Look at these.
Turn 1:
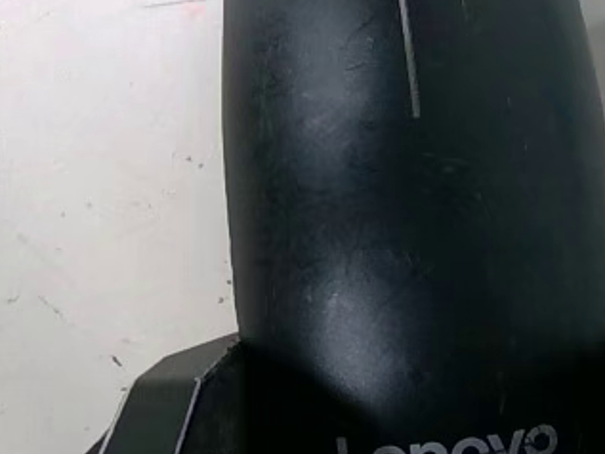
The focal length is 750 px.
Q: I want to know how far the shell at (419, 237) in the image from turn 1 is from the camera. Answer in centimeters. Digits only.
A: 9
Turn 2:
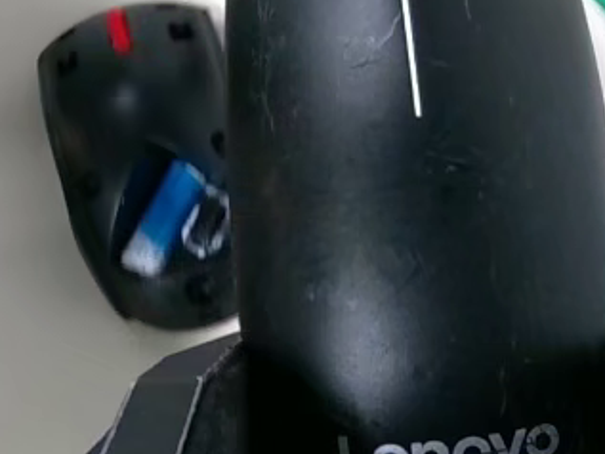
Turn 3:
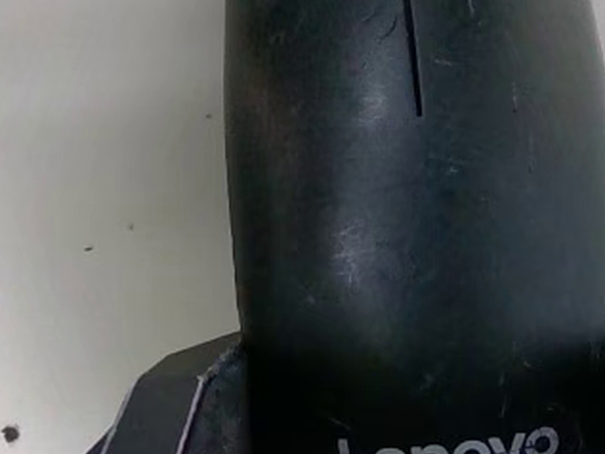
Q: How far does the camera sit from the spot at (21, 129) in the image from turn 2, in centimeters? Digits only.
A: 25
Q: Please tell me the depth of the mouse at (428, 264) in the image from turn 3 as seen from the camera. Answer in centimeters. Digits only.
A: 8
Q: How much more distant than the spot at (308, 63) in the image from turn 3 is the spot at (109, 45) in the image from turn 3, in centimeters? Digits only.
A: 5
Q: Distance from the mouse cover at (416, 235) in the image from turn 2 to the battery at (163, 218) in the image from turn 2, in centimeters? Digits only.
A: 14
